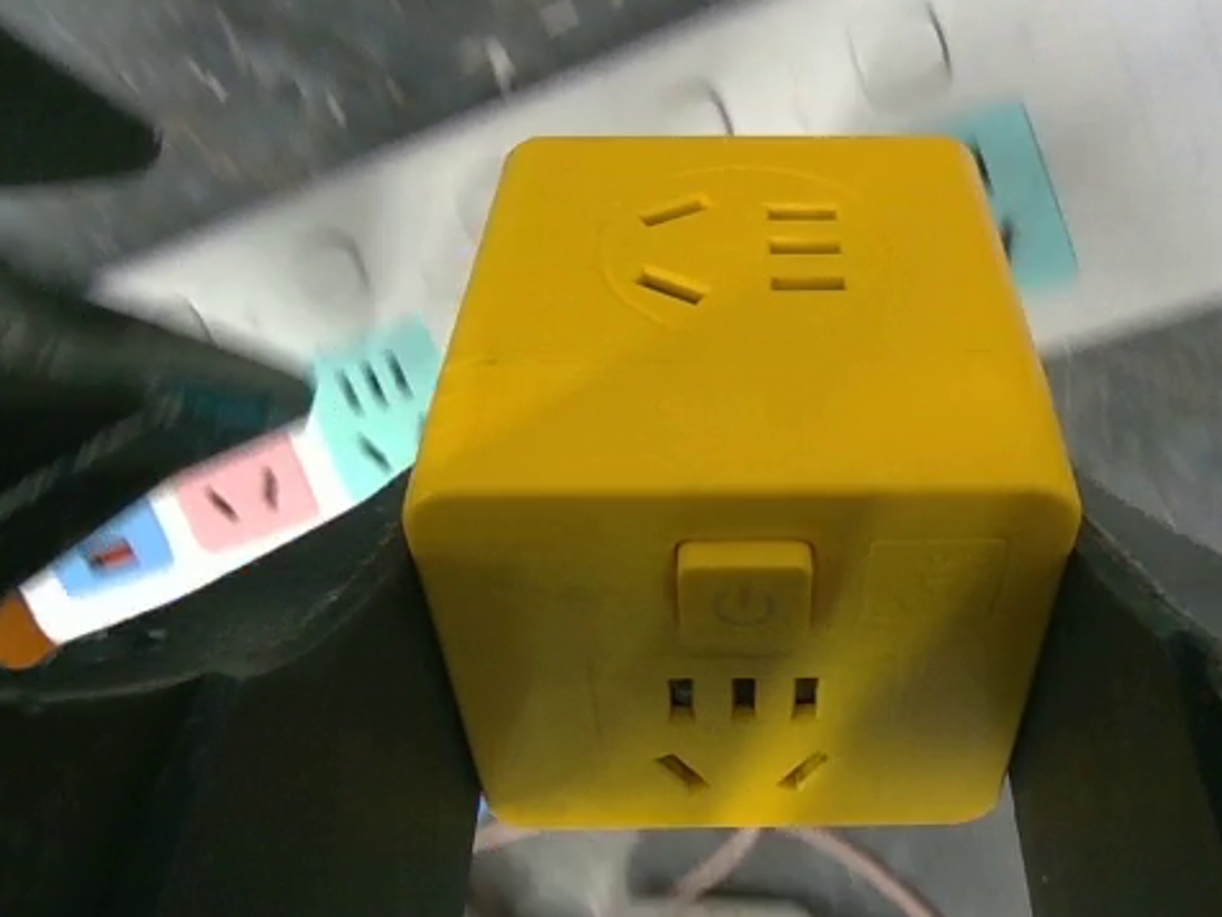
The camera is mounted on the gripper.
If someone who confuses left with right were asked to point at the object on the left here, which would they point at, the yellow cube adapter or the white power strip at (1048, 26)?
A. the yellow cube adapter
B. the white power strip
B
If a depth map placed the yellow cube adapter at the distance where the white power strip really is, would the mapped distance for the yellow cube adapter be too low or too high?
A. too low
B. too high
B
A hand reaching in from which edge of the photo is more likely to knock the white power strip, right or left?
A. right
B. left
A
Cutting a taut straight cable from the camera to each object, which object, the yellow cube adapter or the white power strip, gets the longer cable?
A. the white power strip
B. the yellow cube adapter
A
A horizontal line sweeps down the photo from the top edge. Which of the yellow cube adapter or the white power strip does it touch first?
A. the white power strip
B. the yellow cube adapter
A
